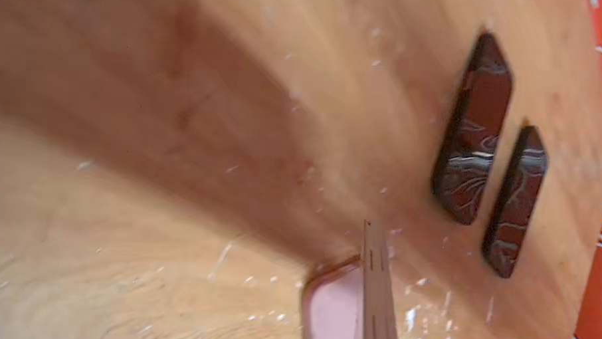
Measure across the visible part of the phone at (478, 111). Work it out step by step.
Real size ≈ 15.0 cm
Endpoints: (449, 213), (498, 45)
Apparent size = √((498 − 449)² + (213 − 45)²) = 175 px
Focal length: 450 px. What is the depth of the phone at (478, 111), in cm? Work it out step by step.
Distance from the camera = focal length × real size ÷ apparent size = 450 × 15.0 ÷ 175 = 38.6 cm
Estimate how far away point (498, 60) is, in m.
0.406
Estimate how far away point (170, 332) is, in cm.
20.9
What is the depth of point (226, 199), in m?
0.223
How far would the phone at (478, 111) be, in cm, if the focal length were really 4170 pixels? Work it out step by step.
Distance from the camera = focal length × real size ÷ apparent size = 4170 × 15.0 ÷ 175 = 357.4 cm
